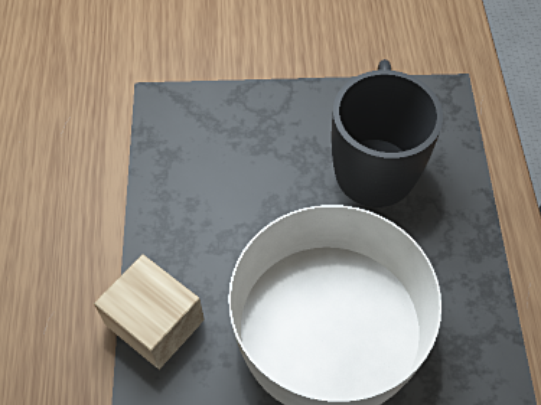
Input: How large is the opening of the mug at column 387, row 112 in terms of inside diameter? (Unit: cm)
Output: 8 cm
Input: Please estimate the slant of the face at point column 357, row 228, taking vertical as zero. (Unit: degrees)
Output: 4 degrees
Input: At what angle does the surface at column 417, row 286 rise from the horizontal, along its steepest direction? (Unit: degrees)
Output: 84 degrees
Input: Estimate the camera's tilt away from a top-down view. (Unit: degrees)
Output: 30 degrees
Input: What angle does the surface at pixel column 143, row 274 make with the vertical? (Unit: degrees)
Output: 90 degrees
